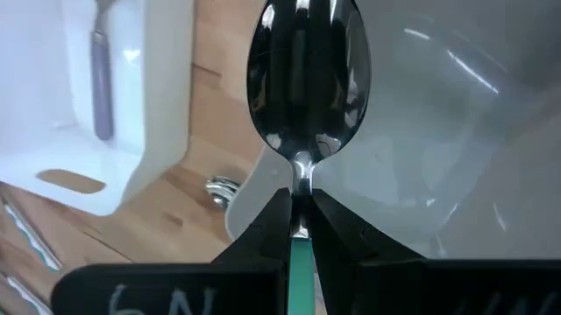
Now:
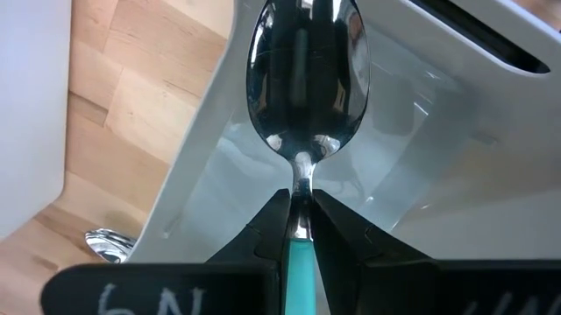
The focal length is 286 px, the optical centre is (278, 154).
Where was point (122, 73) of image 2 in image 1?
[232, 41]
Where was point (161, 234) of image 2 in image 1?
[268, 181]
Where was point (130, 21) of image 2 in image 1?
out of view
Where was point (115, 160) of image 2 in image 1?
[228, 118]
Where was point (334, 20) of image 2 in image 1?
moved
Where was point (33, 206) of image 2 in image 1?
[170, 158]
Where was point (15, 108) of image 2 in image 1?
[164, 69]
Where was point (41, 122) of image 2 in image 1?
[177, 85]
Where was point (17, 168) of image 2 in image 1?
[164, 120]
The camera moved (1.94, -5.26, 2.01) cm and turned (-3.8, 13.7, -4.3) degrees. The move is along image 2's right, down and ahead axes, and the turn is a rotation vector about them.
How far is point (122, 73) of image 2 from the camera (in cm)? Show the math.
In image 1: (232, 41)
Lens distortion: small
Corrected for the turn = (232, 41) rotated by (3.8, -13.7, 4.3) degrees = (166, 3)
Disparity in y = 3 − 73 = -70 px
Pixels from centre = 3 − 154 = -151 px
Depth = (focal length × move down − pixels from centre × move ahead) ÷ disparity = (286 × (-5.26) − (-151) × 2.01) ÷ (-70) = (-1504.36 − (-303.51)) ÷ (-70) = -1200.85 ÷ (-70) = 17.2 cm
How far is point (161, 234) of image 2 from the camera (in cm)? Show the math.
In image 1: (268, 181)
Lens distortion: small
Corrected for the turn = (268, 181) rotated by (3.8, -13.7, 4.3) degrees = (196, 159)
Disparity in y = 159 − 234 = -75 px
Pixels from centre = 159 − 154 = 5 px
Depth = (focal length × move down − pixels from centre × move ahead) ÷ disparity = (286 × (-5.26) − 5 × 2.01) ÷ (-75) = (-1504.36 − 10.05) ÷ (-75) = -1514.41 ÷ (-75) = 20.2 cm
